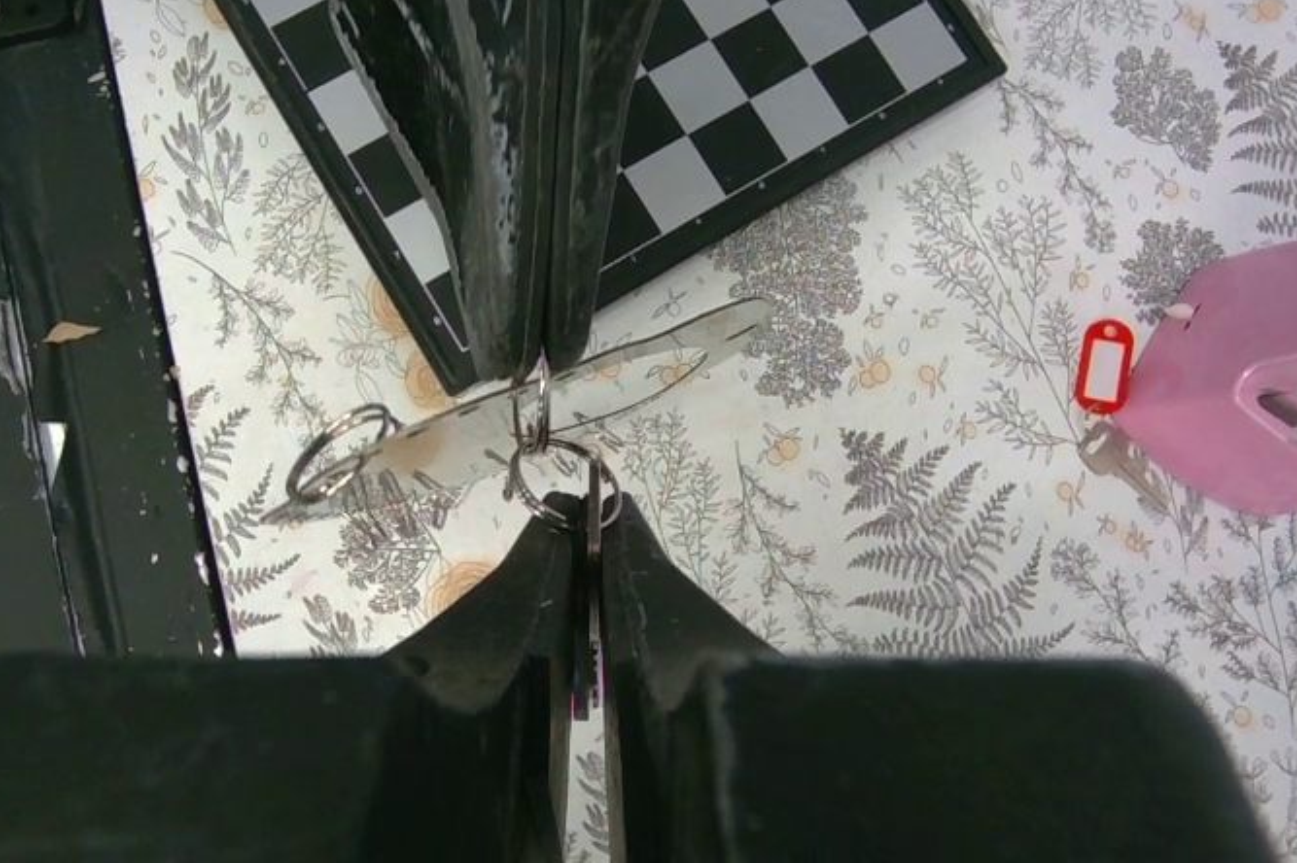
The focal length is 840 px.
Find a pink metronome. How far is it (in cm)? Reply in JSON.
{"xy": [1262, 414], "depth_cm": 35.2}
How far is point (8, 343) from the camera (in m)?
0.382
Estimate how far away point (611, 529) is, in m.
0.121
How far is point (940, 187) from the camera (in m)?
0.424
